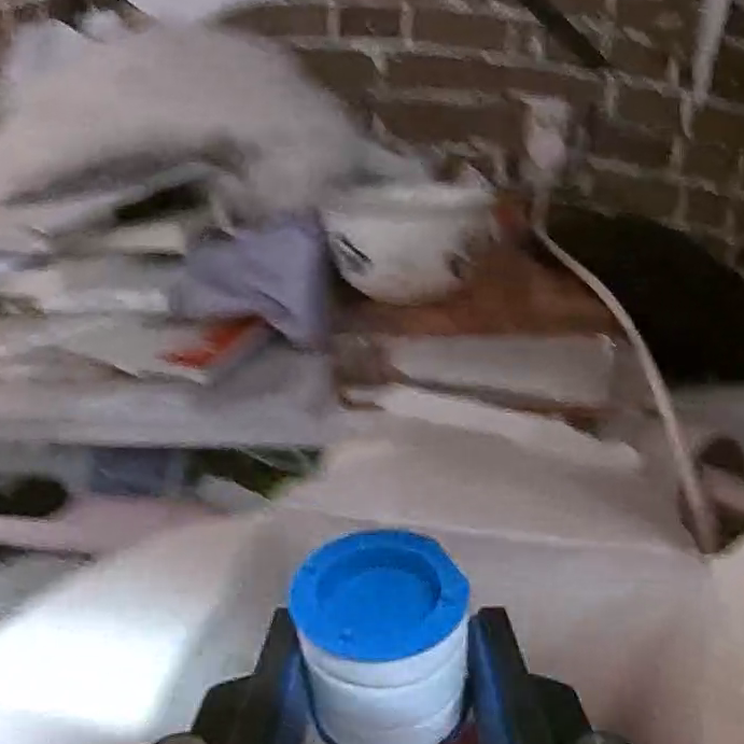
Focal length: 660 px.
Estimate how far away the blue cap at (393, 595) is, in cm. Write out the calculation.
True size ≈ 2.8 cm
Edge pixels: (290, 595), (468, 595)
Apparent size = 468 - 290 = 178 px
Distance = focal length × true size / apparent size = 660 × 2.8 / 178 = 10.4 cm
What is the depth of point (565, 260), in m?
0.439
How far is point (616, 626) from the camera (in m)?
0.217
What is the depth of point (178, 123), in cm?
46.0
